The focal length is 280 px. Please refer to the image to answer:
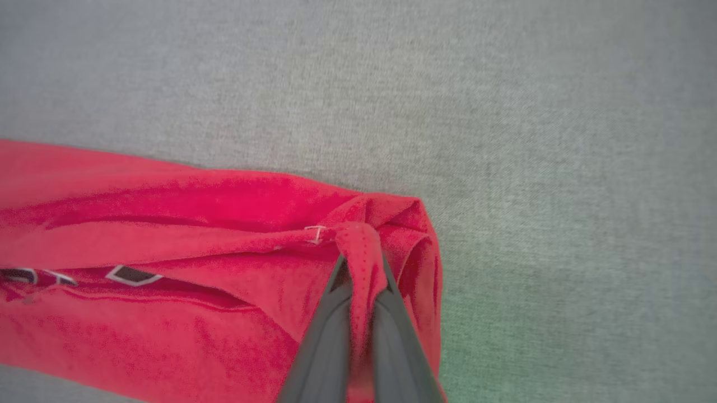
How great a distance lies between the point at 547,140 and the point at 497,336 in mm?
100

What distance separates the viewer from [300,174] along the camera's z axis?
0.495 feet

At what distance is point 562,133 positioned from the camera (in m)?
0.141

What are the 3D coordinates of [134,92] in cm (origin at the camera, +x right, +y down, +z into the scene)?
(-15.1, -7.2, 18.3)

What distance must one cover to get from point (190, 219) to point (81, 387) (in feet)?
0.390

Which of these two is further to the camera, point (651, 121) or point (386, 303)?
point (651, 121)

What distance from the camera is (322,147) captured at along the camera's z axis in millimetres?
153

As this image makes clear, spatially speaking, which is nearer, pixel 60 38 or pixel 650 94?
pixel 650 94

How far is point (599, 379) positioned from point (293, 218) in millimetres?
154

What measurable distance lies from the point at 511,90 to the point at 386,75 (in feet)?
0.227

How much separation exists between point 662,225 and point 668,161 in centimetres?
3.4

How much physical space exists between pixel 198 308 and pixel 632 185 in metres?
0.216

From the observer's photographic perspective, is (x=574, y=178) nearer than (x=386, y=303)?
No

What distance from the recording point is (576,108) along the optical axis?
0.472 feet

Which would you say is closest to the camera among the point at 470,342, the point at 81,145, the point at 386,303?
the point at 386,303

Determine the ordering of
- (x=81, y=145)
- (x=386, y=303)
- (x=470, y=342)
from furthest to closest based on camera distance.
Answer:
(x=81, y=145), (x=470, y=342), (x=386, y=303)

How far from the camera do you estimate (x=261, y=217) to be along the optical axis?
138 mm

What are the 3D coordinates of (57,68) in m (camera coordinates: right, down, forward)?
(-0.237, -0.104, 0.206)

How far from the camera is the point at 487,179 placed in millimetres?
139

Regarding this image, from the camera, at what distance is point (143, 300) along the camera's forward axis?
13.0 cm

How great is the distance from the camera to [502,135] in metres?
0.144

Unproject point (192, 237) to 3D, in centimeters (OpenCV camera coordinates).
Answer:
(-8.1, 1.9, 13.5)

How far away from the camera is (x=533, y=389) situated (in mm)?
117
